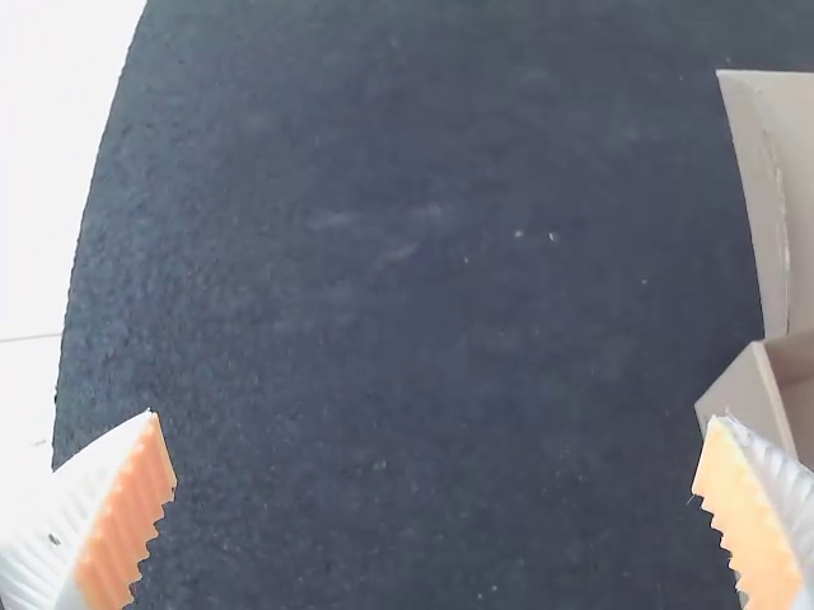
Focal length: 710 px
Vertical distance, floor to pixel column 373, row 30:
0 mm
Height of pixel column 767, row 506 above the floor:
249 mm
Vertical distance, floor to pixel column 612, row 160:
0 mm
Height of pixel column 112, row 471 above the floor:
242 mm
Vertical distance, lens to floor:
349 mm
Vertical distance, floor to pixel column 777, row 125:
138 mm
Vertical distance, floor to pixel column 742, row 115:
137 mm
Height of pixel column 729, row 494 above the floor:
234 mm
